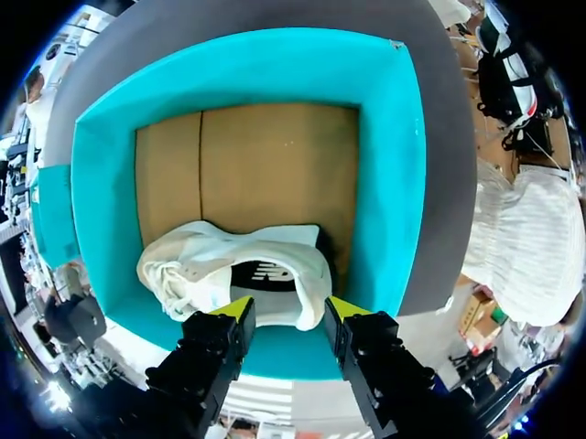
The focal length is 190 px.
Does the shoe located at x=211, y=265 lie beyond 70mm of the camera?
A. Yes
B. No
A.

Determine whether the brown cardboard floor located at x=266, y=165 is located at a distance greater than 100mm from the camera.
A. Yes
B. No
A.

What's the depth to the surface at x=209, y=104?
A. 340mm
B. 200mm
B.

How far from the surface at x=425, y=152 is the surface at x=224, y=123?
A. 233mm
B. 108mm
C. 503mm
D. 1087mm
A.

